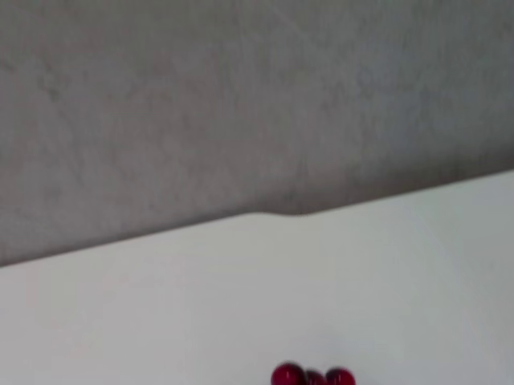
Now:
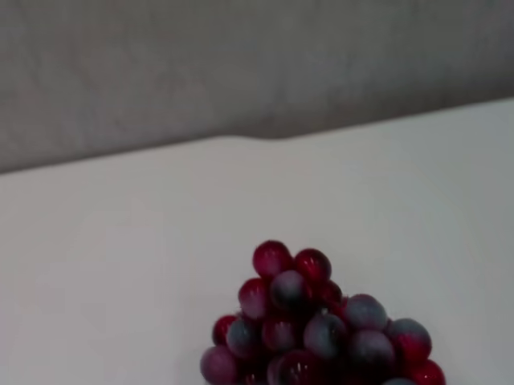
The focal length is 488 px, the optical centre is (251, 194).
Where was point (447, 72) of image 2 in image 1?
[457, 145]
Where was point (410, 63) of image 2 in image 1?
[421, 139]
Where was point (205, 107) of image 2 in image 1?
[230, 189]
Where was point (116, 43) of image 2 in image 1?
[150, 141]
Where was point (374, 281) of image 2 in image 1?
[404, 365]
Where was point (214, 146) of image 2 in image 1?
[239, 224]
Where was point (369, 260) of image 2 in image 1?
[398, 341]
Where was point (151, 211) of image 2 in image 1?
[185, 294]
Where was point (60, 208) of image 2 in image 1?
[99, 293]
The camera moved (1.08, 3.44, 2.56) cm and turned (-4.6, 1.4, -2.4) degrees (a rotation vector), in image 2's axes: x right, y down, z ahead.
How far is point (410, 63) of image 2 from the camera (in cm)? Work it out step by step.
Match in image 1: (421, 139)
Lens distortion: small
Without the rotation = (421, 139) rotated by (4.6, -1.4, 2.4) degrees = (413, 106)
Parallax in y = 106 - 63 = 43 px
Pixels from centre = 106 - 194 = -88 px
Depth = (focal length * move down - pixels from centre * move ahead) / parallax = (488 * 3.44 - (-88) * 2.56) / 43 = (1678.72 - (-225.28)) / 43 = 1904 / 43 = 44.3 cm
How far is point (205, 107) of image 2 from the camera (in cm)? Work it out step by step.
Match in image 1: (230, 189)
Lens distortion: small
Without the rotation = (230, 189) rotated by (4.6, -1.4, 2.4) degrees = (219, 149)
Parallax in y = 149 - 107 = 42 px
Pixels from centre = 149 - 194 = -45 px
Depth = (focal length * move down - pixels from centre * move ahead) / parallax = (488 * 3.44 - (-45) * 2.56) / 42 = (1678.72 - (-115.2)) / 42 = 1793.92 / 42 = 42.7 cm
